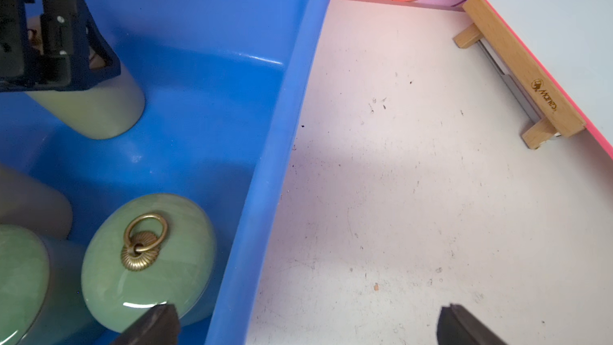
Operator here: in the gripper camera, should I jog up or down to aim at the pink-edged whiteboard @ (610, 50)?
a. up
b. down
a. up
What planar move lines the claw up with the pale yellow-green tea canister @ (93, 109), no forward motion?
a. right 212 millimeters, then up 18 millimeters
b. left 212 millimeters, then up 18 millimeters
b. left 212 millimeters, then up 18 millimeters
What is the full left/right, up/down, forward/back move of the jaws toward the blue basket @ (270, 159)?
a. right 28 millimeters, then up 19 millimeters, then forward 85 millimeters
b. left 28 millimeters, then up 19 millimeters, then forward 85 millimeters
b. left 28 millimeters, then up 19 millimeters, then forward 85 millimeters
How much reach is still needed along the approach axis to get level with the pink-edged whiteboard @ (610, 50)?
a. 615 millimeters
b. 218 millimeters
c. 1031 millimeters
d. 366 millimeters
b. 218 millimeters
What is the projected distance from the fingertips to the pale yellow-green tea canister @ (93, 109) along the approach direction?
a. 100 millimeters
b. 52 millimeters
c. 191 millimeters
c. 191 millimeters
how far left-right is the pink-edged whiteboard @ (610, 50) relative to the hand
a. left 282 millimeters
b. right 282 millimeters
b. right 282 millimeters
